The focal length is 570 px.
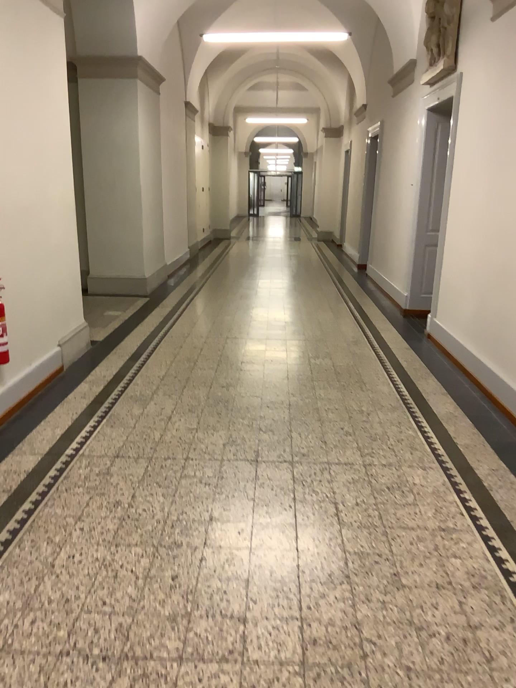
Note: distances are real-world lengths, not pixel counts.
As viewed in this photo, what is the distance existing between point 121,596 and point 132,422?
1.63 meters

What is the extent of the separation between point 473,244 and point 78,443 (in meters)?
3.48

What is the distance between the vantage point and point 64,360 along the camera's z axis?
4691 mm

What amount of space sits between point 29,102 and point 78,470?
2640 millimetres

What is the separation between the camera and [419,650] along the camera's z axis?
1918 mm

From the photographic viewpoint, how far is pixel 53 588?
2.17m

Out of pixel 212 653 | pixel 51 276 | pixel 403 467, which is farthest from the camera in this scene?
pixel 51 276

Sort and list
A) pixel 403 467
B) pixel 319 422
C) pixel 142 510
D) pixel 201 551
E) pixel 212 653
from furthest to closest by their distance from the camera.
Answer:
pixel 319 422 > pixel 403 467 > pixel 142 510 > pixel 201 551 > pixel 212 653

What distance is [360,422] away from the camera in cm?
378

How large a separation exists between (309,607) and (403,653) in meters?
0.36

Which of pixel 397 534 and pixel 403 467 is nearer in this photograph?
pixel 397 534

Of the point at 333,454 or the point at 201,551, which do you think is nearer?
the point at 201,551

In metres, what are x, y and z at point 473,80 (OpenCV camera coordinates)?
(1.75, -2.07, 4.64)

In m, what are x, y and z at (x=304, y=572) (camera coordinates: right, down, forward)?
(0.19, 0.94, 2.29)

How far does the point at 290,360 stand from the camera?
4965 millimetres

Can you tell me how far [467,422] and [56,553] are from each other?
2673 millimetres

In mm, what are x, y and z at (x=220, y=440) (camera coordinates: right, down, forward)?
(-220, 629, 3453)

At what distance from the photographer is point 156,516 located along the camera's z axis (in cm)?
266

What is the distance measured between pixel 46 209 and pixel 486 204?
3440mm

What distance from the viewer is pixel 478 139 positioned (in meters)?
4.65

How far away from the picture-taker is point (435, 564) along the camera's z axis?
2.36 meters

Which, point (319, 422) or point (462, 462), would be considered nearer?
point (462, 462)

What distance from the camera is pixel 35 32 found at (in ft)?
13.6
